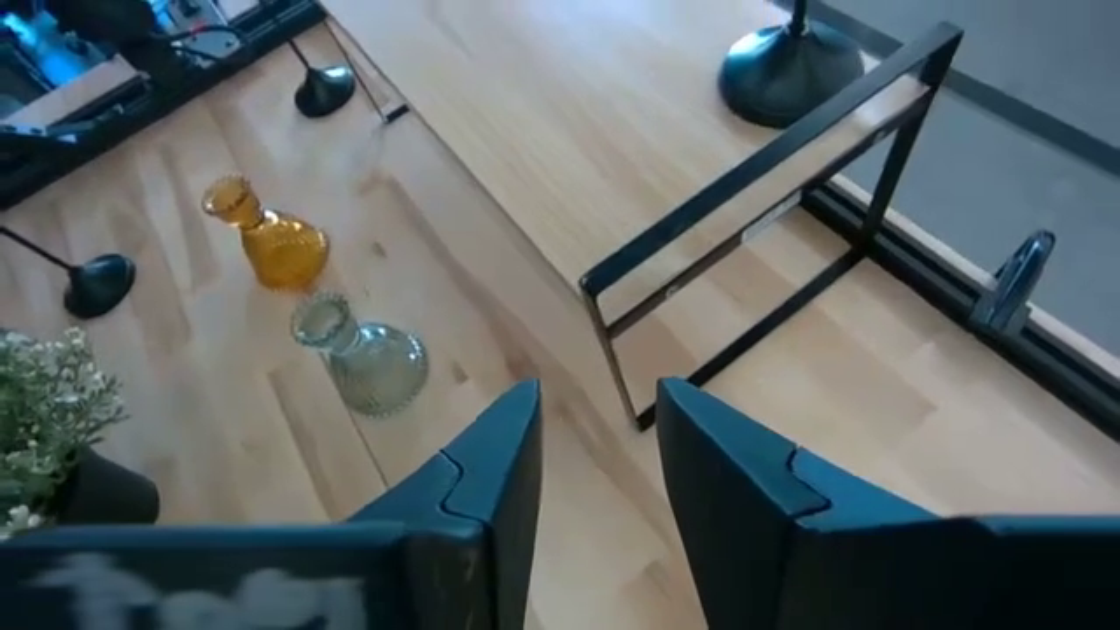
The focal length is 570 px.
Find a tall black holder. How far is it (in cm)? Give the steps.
Location: (791, 63)
Endpoints: (730, 106), (837, 32)
Size in the image = sqrt((837 - 730)**2 + (106 - 32)**2) = 130 px
Real size ~ 6.1 cm
Distance = focal length * real size / size in the image = 570 * 6.1 / 130 = 26.7 cm
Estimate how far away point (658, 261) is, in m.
0.25
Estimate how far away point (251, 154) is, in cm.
58.9
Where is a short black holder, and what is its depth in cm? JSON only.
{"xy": [102, 279], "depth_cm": 52.1}
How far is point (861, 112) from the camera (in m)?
0.27
